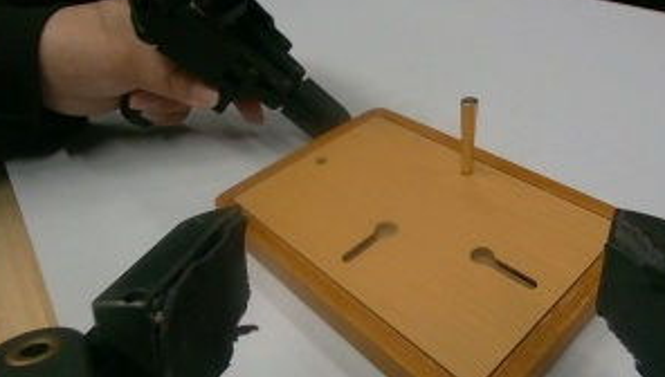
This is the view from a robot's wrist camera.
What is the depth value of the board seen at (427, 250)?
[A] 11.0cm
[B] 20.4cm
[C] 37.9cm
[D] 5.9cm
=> [B]
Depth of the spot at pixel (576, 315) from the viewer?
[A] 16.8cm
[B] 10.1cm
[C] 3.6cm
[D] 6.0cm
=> [A]
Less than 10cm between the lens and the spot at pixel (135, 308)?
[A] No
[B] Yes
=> [B]
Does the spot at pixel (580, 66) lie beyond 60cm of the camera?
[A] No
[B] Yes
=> [A]
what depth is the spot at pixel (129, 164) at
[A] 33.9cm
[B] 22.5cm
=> [A]
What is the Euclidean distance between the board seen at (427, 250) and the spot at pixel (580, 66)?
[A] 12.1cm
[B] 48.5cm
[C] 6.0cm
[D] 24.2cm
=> [D]
